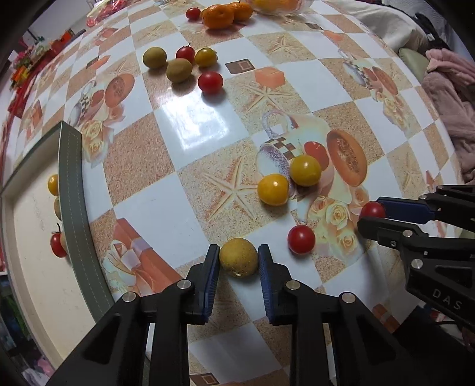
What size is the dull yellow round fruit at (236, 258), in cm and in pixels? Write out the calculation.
Actual span ≈ 2.4 cm
Edge pixels: (221, 262), (257, 253)
Span in the image = √((257 − 221)² + (262 − 253)²) = 37 px
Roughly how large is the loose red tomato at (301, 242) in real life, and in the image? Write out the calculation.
Actual span ≈ 2.2 cm
Edge pixels: (301, 224), (301, 256)
Span in the image = 256 − 224 = 32 px
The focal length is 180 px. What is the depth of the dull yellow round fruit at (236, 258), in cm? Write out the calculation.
Depth = focal length × actual span / span in the image = 180 × 2.4 / 37 = 11.7 cm
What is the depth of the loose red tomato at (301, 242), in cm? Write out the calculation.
Depth = focal length × actual span / span in the image = 180 × 2.2 / 32 = 12.4 cm
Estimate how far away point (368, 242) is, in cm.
13.1
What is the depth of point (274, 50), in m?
0.149
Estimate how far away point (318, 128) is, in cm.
14.0
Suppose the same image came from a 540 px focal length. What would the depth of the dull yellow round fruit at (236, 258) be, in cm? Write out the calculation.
Depth = focal length × actual span / span in the image = 540 × 2.4 / 37 = 35.0 cm
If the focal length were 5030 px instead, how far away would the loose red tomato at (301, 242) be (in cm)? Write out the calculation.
Depth = focal length × actual span / span in the image = 5030 × 2.2 / 32 = 345.8 cm
